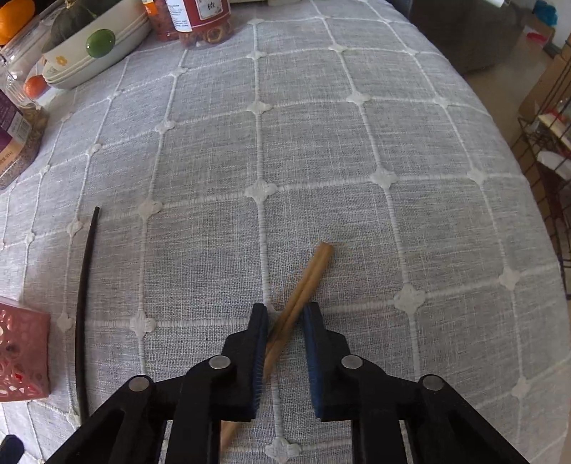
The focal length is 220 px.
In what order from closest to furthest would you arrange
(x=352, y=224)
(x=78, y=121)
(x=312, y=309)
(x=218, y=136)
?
(x=312, y=309) < (x=352, y=224) < (x=218, y=136) < (x=78, y=121)

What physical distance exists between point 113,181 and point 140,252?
67 mm

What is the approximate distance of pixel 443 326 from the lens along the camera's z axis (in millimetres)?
117

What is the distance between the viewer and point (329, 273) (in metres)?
0.131

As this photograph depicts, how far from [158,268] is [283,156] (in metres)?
0.100

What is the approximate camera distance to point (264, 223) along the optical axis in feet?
0.466

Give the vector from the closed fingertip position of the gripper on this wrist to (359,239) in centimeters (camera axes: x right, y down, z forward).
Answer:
(3.7, -3.7, 0.7)

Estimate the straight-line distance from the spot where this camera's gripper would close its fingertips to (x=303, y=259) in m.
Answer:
0.028

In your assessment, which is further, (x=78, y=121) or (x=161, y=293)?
(x=78, y=121)

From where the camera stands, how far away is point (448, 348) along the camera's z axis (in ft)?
0.368

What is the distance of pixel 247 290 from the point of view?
5.16 inches

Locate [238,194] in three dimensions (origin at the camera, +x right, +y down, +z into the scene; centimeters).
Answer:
(-2.8, -2.6, 14.9)

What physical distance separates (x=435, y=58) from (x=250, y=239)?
25.0 centimetres

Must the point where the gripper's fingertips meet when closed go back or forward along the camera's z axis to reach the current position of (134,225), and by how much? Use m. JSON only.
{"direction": "forward", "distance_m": 0.018}

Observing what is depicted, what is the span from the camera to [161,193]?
0.154 meters

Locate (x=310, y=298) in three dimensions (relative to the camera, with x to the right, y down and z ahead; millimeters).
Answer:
(11, 29, 127)

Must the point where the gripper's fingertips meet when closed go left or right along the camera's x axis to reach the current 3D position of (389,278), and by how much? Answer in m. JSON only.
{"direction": "right", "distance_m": 0.052}

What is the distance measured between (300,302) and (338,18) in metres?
0.291

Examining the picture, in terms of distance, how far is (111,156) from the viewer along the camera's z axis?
0.552ft

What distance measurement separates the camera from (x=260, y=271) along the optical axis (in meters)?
0.134

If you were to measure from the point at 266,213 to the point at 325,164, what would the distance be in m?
0.047

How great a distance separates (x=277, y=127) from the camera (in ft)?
0.537

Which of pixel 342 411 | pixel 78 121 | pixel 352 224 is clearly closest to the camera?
pixel 342 411

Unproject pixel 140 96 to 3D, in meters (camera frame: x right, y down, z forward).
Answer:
(-0.134, -0.131, 0.188)

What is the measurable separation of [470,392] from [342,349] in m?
0.093

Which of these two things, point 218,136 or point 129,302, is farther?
point 218,136

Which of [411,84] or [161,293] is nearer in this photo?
[161,293]
